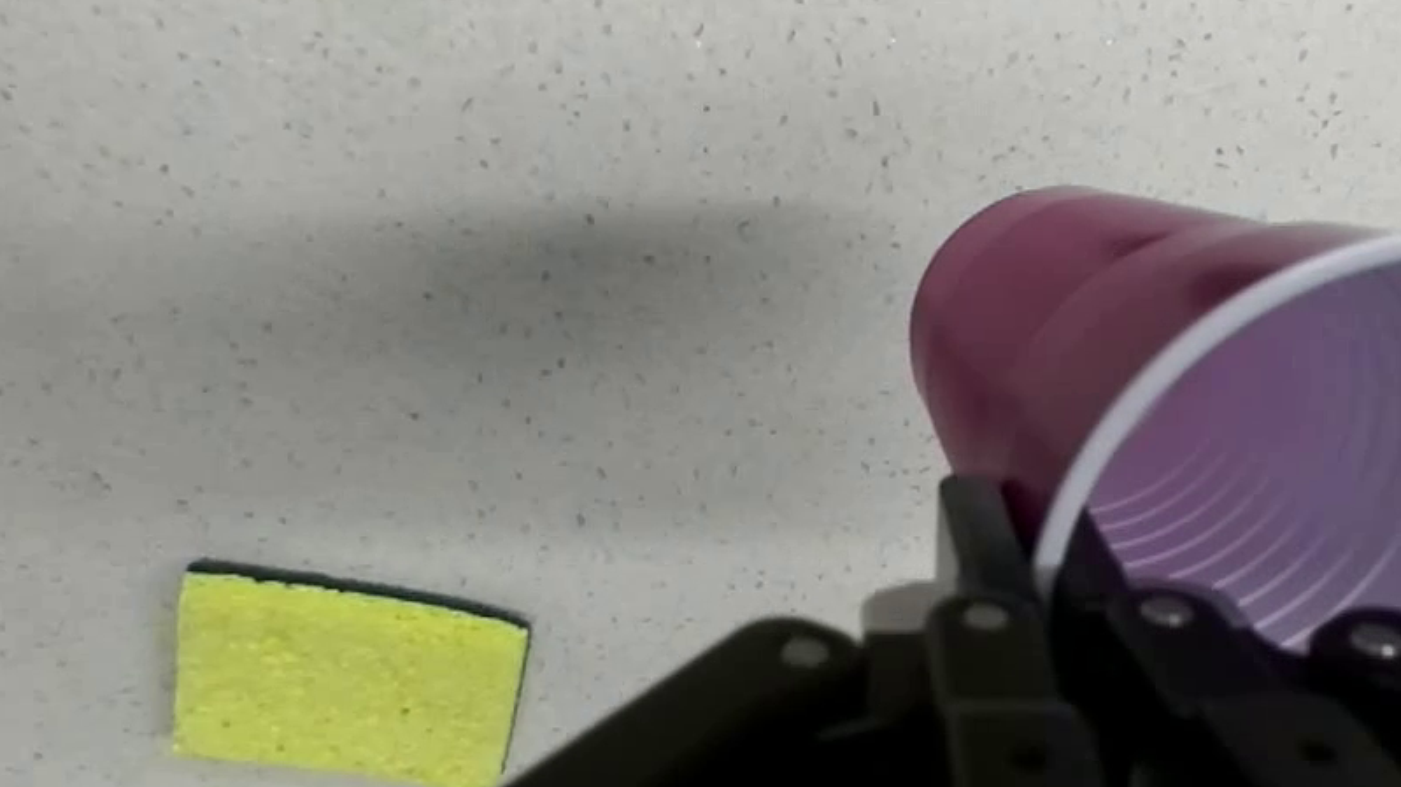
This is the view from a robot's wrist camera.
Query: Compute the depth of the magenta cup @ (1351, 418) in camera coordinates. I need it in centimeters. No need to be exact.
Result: 21 centimeters
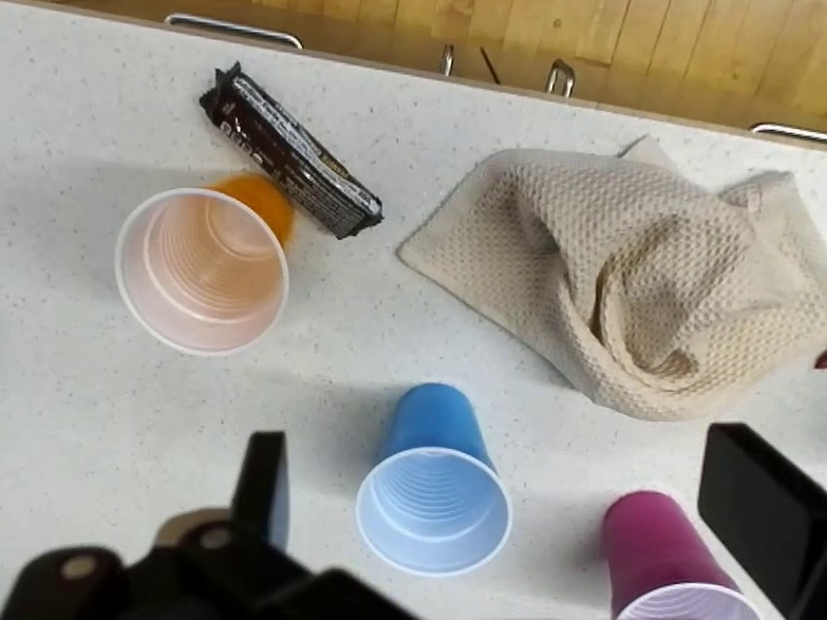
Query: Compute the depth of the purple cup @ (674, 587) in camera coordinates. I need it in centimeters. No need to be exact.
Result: 47 centimeters
